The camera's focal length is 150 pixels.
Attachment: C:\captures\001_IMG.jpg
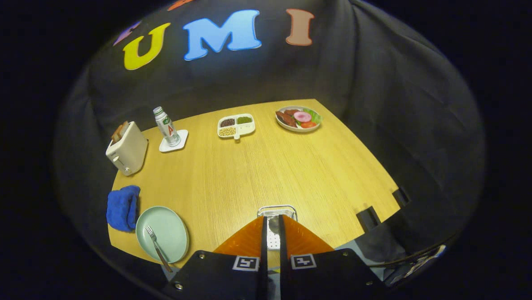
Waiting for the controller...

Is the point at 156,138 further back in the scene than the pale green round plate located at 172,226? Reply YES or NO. YES
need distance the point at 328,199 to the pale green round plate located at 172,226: Around 17.3 inches.
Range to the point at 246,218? About 12.8 inches.
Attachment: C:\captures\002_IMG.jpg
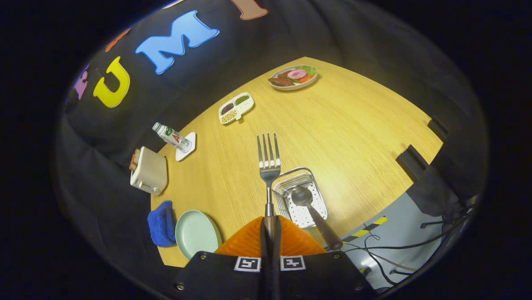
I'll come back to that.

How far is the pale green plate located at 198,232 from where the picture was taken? The depth is 12.8 inches.
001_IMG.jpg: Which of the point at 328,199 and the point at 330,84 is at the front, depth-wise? The closer one is the point at 328,199.
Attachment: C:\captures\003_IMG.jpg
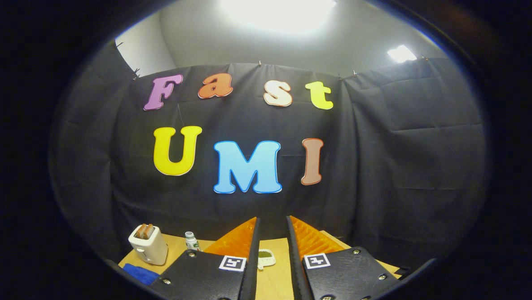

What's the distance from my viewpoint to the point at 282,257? Somewhere near 21.2 inches.
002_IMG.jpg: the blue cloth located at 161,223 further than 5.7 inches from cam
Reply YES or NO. YES
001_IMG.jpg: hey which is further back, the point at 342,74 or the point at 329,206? Probably the point at 342,74.
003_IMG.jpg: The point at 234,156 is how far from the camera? It's about 30.4 inches away.
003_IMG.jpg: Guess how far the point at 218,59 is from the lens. Close to 34.7 inches.
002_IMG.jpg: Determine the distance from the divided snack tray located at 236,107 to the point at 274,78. About 8.6 inches apart.
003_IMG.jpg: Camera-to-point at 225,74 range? Approximately 32.7 inches.
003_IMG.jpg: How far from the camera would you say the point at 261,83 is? The point at 261,83 sits about 34.0 inches away.
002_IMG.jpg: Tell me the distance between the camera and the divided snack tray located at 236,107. It's roughly 22.7 inches from the lens.
